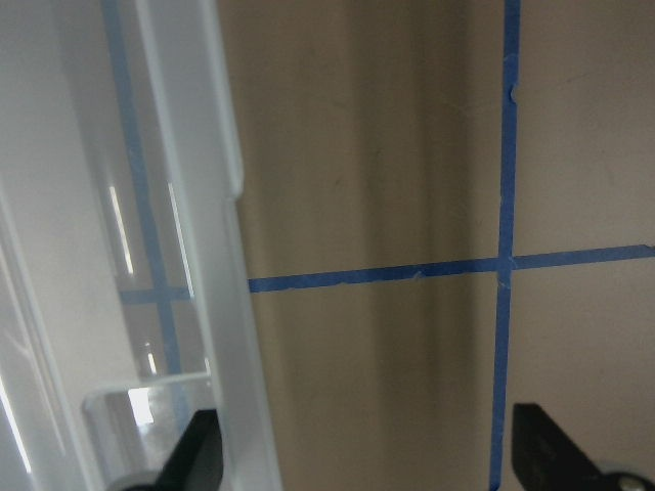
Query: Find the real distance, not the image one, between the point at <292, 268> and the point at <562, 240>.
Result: about 7.5 inches
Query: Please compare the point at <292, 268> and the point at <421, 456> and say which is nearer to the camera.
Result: the point at <292, 268>
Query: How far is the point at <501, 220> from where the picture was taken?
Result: about 12.8 inches
